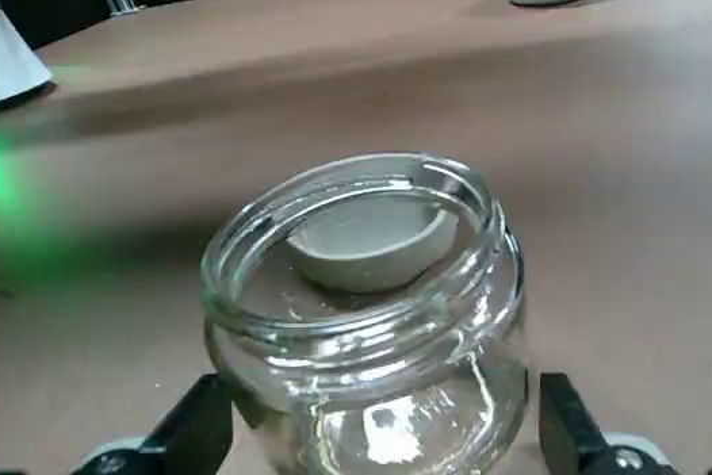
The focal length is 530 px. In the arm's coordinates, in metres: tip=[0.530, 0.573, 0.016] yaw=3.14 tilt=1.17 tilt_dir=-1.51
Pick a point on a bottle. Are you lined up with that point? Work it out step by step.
Bottle: pixel (366, 337)
Where the gripper would land if it went straight down: (398, 415)
Offset right in the picture ~ 0.004 m
Offset up in the picture ~ -0.024 m (measured in the arm's xy plane; from this camera angle, the point appears above the landing spot)
Picture right, in the arm's axes = (cos(yaw), sin(yaw)) = (cos(3.14), sin(3.14)) = (-1.000, 0.002)
Picture up, in the arm's axes = (-sin(yaw), cos(yaw)) = (-0.002, -1.000)
Move = offset right * picture right + offset up * picture up = 0.004 * (-1.000, 0.002) + (-0.024) * (-0.002, -1.000) = (-0.004, 0.024) m
Goal = tip + move = (0.530, 0.573) + (-0.004, 0.024) = (0.526, 0.597) m
Length of the move = sqrt((-0.004)**2 + 0.024**2) = 0.024 m
Lined up (within 0.02 m)? 0.024 >= 0.02, so no
